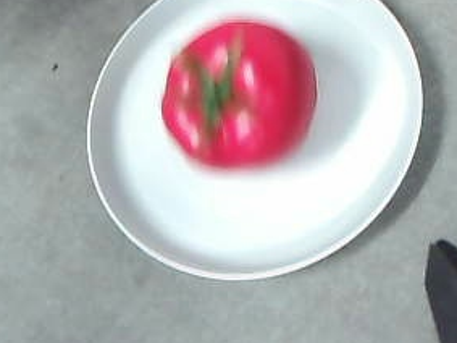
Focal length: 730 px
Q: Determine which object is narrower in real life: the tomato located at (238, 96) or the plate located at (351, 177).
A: the tomato
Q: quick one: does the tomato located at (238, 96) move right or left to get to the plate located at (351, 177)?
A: right
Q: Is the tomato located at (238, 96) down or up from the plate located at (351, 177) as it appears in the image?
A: up
